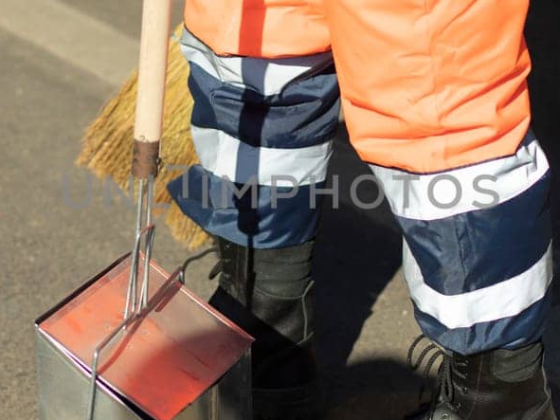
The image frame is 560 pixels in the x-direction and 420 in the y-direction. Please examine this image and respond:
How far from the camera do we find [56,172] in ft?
12.1

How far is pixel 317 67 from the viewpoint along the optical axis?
8.33 ft

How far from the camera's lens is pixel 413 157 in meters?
2.27

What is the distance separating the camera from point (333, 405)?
2.90 metres

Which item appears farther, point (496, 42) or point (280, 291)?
point (280, 291)

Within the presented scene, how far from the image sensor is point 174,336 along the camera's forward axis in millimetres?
2308

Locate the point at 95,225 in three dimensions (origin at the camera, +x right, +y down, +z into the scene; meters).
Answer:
(-0.44, 0.04, 3.49)

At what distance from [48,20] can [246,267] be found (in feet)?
6.72

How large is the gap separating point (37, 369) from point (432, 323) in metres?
0.66

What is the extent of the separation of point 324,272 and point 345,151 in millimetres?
637

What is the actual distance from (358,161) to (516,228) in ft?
4.75

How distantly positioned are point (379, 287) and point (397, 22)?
1.19 m

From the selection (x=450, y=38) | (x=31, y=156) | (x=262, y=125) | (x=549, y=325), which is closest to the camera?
(x=450, y=38)

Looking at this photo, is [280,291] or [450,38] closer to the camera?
[450,38]

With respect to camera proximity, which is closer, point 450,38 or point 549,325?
point 450,38

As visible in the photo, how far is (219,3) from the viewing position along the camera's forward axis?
2.48 metres

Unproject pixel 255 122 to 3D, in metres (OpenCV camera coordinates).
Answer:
(-0.04, -0.15, 2.59)

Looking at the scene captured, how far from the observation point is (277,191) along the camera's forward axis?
104 inches

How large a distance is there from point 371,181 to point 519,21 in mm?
1460

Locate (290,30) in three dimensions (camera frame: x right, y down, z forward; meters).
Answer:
(0.02, -0.30, 2.46)

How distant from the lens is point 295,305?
2767 mm

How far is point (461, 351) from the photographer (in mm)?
2460

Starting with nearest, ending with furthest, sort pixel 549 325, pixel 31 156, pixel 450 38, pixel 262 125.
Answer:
pixel 450 38 < pixel 262 125 < pixel 549 325 < pixel 31 156
